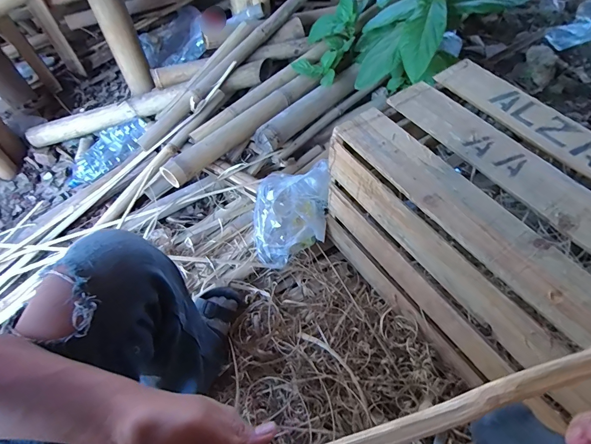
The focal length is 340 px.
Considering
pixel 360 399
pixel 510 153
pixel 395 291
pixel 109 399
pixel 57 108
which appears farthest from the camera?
pixel 57 108

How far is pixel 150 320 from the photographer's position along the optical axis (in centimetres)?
37.5

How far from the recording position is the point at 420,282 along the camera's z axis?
0.586m

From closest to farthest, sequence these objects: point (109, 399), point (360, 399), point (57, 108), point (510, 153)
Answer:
point (109, 399) → point (510, 153) → point (360, 399) → point (57, 108)

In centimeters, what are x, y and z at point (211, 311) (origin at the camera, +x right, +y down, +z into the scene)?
(-17.9, 19.0, 72.3)

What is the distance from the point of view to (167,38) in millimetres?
1377

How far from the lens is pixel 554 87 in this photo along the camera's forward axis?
1.194 metres

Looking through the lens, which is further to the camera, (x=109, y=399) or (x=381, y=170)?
(x=381, y=170)

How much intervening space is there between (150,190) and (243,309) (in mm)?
470

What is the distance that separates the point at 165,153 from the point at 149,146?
6.2 centimetres

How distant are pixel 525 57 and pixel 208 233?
4.229 feet

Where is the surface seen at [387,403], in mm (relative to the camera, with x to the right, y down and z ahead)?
(167, 327, 624)

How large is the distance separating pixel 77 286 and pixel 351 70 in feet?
3.353

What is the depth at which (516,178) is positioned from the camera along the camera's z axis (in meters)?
0.517

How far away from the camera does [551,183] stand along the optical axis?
1.659 feet

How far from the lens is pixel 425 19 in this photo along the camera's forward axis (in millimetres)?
853

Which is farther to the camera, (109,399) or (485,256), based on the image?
(485,256)

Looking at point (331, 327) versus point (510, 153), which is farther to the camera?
point (331, 327)

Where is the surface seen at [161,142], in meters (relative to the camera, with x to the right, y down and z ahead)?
(-0.398, -0.238, 0.996)

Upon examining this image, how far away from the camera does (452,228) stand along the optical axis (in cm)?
48.3

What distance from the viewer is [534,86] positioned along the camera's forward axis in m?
1.207

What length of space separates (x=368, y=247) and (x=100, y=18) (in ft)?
3.593

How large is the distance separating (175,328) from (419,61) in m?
0.835
